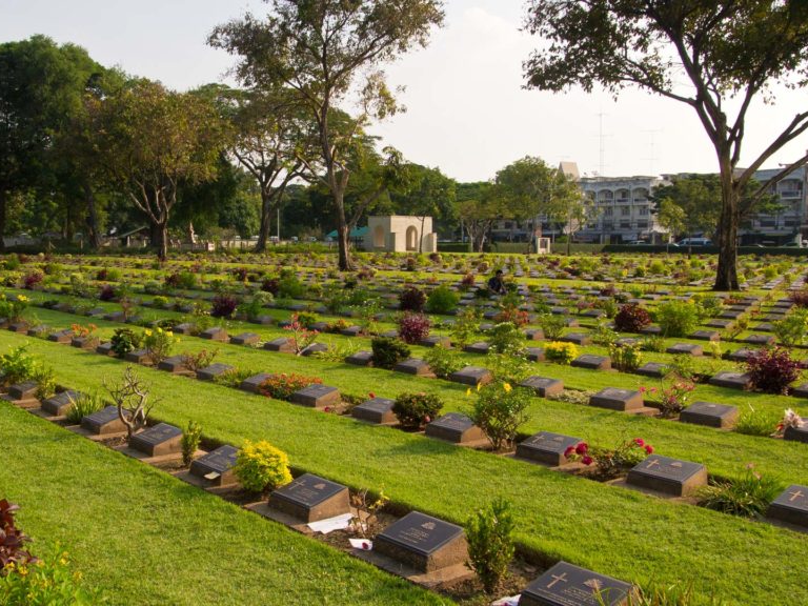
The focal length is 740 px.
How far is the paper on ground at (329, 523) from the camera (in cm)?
542.6
